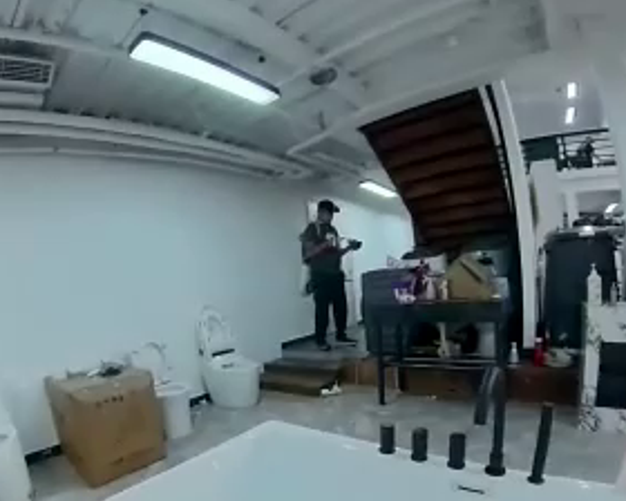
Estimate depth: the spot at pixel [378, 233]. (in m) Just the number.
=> 6.920
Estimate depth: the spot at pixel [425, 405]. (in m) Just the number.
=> 2.594
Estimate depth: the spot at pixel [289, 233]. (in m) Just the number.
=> 4.794
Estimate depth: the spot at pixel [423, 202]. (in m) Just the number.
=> 4.670
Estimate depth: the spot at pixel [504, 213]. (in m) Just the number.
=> 4.292
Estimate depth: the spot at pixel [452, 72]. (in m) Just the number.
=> 2.935
